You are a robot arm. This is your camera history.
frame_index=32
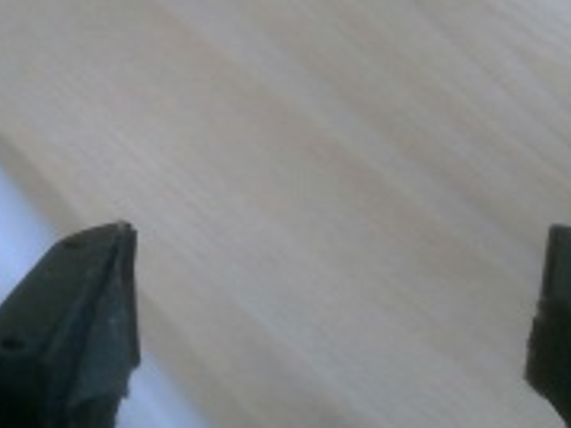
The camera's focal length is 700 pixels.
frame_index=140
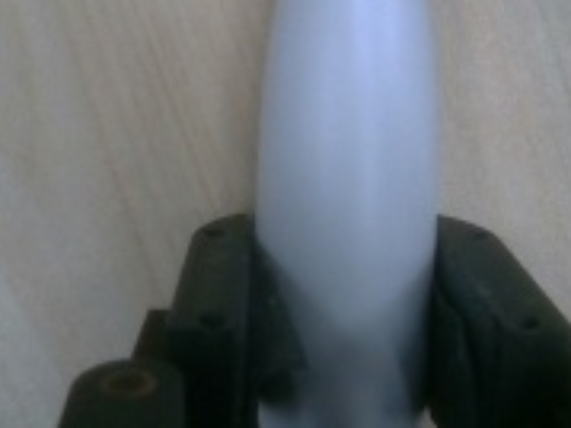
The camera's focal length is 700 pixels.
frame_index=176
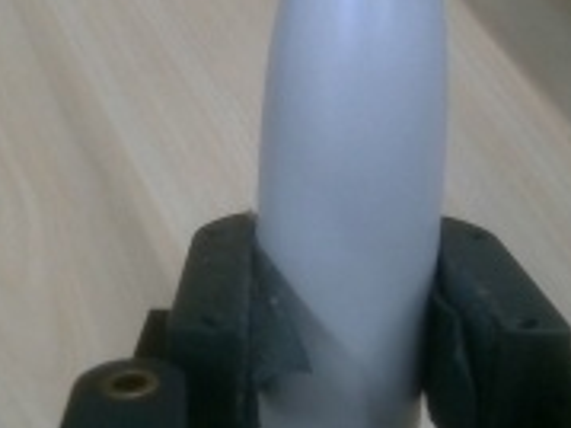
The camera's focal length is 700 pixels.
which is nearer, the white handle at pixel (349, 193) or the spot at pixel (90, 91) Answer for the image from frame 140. The nearer one is the white handle at pixel (349, 193).
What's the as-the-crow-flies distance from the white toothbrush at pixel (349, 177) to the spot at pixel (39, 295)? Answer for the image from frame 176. Estimated: 146 mm.
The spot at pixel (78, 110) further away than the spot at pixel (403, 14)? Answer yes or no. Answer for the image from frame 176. yes
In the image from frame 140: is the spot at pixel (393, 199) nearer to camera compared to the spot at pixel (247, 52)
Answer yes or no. yes
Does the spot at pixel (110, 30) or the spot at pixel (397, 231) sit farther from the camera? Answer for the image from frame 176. That would be the spot at pixel (110, 30).
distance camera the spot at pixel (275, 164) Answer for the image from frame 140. 88 mm.
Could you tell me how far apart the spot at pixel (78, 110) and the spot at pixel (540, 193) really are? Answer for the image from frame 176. Close to 151 mm.
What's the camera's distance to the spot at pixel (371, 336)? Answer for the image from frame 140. Approximately 86 mm.
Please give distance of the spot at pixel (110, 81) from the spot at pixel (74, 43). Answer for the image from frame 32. Somewhere around 16 mm.
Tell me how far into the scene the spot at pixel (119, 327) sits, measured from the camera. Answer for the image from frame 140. Depth: 134 mm.
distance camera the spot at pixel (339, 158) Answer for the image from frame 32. About 187 mm from the camera.
